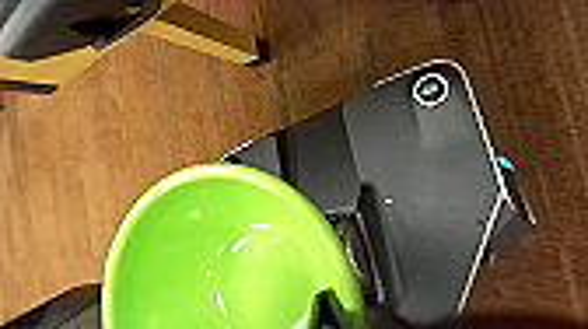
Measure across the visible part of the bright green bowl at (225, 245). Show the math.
Physical size ≈ 10.9 cm
Edges: (113, 245), (341, 245)
Apparent size = 341 − 113 = 228 px
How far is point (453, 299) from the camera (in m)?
0.520
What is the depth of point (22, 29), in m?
0.338
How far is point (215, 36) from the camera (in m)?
0.891
